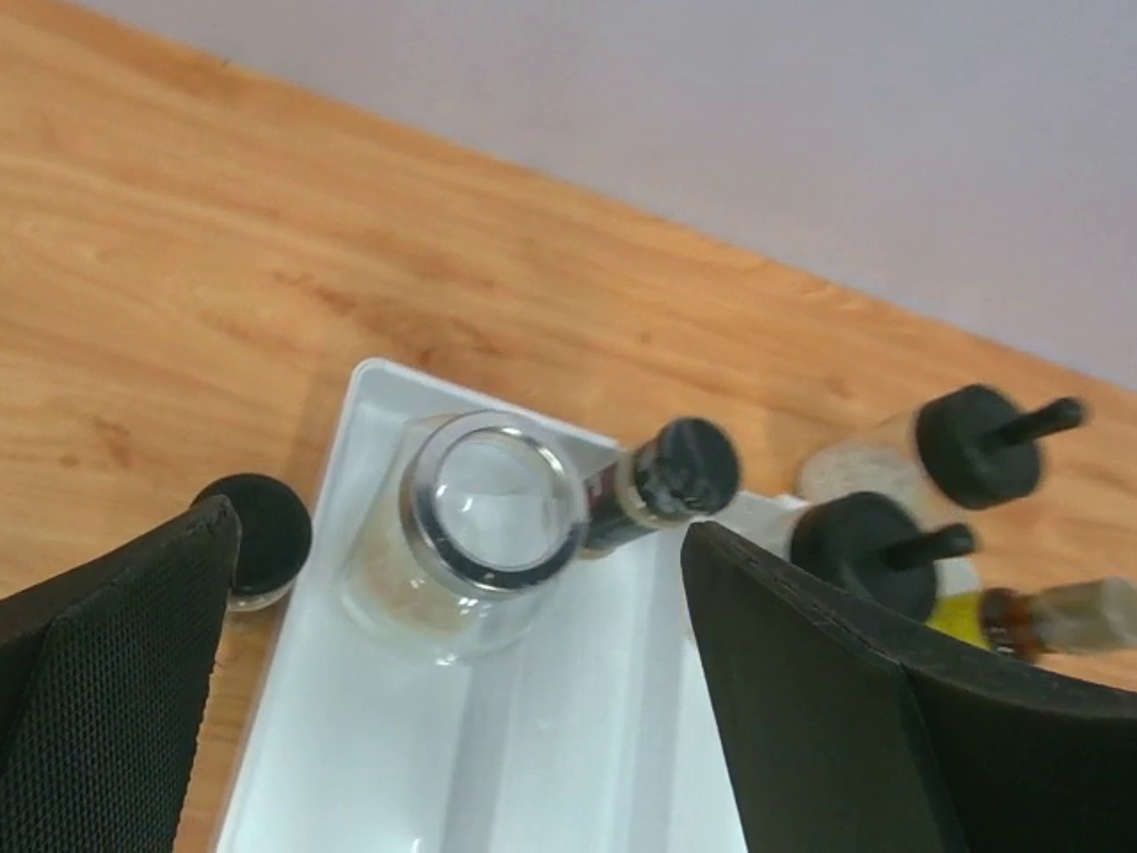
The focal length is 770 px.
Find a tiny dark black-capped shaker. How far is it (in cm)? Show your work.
Location: (670, 484)
Endpoints: (637, 447), (667, 527)
Size in the image = √((667 - 637)² + (527 - 447)²) = 85 px
True size ≈ 3.6 cm
Distance = focal length · true size / size in the image = 770 · 3.6 / 85 = 32.6 cm
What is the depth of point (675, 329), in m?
0.48
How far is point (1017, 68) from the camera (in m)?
0.39
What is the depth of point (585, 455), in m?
0.39
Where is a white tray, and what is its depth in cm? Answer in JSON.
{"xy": [533, 750], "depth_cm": 35.3}
